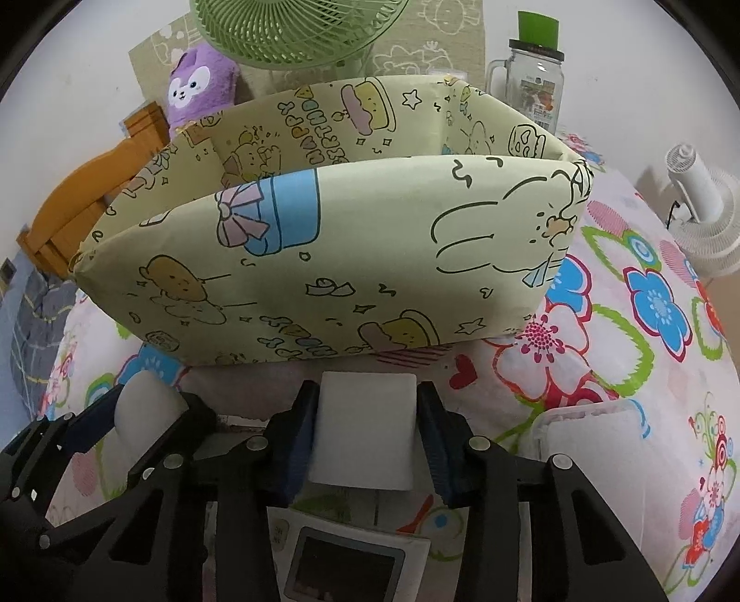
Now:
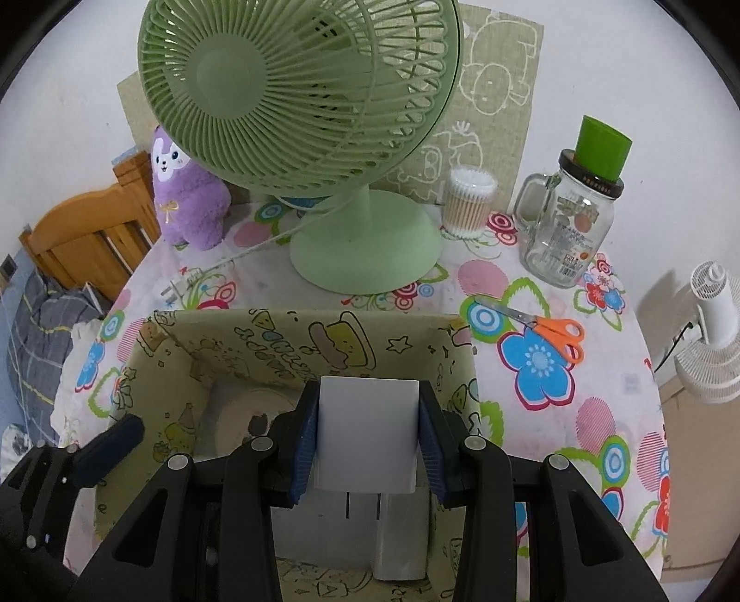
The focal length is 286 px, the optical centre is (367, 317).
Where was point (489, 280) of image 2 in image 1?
hidden
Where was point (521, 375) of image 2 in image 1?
hidden
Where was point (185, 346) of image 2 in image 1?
[221, 151]
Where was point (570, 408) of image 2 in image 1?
hidden
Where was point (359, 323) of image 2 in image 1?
[378, 82]
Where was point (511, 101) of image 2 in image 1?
[467, 23]
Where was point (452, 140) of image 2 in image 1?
[425, 56]
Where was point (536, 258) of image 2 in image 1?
hidden
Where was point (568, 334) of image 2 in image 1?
hidden
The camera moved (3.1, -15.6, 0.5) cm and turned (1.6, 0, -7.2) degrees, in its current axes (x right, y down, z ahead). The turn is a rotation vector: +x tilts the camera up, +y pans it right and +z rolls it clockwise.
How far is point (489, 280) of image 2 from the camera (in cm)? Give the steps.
Same point in image 1: hidden, so can't triangulate
Depth ≈ 28.5 cm
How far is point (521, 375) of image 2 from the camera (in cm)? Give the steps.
Same point in image 1: hidden, so can't triangulate
Depth ≈ 22.1 cm
